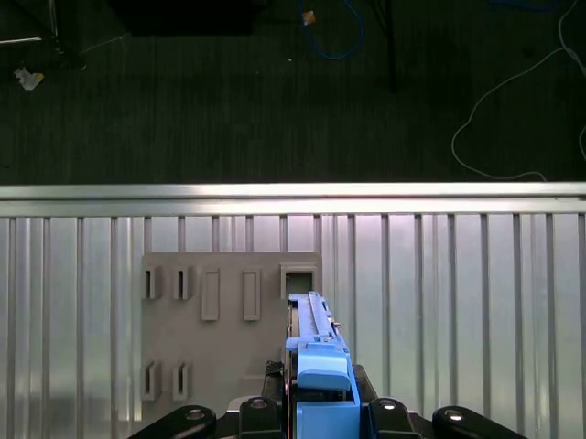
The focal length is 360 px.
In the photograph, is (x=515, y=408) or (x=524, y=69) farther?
(x=524, y=69)

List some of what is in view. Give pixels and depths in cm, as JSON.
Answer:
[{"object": "disk", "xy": [316, 330], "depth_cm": 16.4}]

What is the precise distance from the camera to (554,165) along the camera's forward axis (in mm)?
1275

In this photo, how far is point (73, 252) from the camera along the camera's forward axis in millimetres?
420

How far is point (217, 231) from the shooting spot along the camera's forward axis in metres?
0.424

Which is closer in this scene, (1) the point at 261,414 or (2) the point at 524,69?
(1) the point at 261,414

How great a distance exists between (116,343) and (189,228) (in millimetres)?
159

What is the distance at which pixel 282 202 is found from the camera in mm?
427

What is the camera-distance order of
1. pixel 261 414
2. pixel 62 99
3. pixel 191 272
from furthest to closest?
1. pixel 62 99
2. pixel 191 272
3. pixel 261 414

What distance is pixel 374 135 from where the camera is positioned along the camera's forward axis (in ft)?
4.139

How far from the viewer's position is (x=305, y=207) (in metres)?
0.428

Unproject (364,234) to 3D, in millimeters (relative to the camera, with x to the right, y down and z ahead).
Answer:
(84, 12, 428)

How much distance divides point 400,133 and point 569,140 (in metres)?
0.614

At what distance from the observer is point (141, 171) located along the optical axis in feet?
4.070

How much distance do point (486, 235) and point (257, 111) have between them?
977mm

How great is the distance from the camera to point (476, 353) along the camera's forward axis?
0.426 metres

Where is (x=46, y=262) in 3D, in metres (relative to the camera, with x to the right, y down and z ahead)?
(-0.289, 0.045, 0.419)

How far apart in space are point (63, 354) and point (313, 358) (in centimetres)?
41.5
